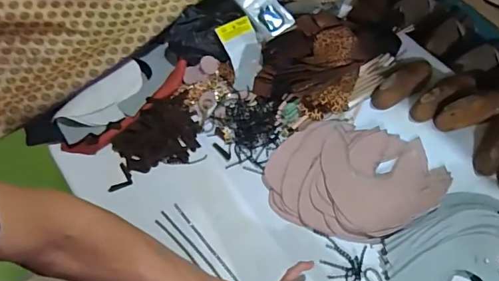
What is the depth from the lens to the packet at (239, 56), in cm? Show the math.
Edge pixels: (228, 22), (251, 90)
Physical size parallel to the image plane ≈ 13.7 cm
Size in pixels = √((251 - 228)² + (90 - 22)²) = 72 px
Focal length ≈ 430 px
Depth = focal length · physical size / size in pixels = 430 · 13.7 / 72 = 81.8 cm
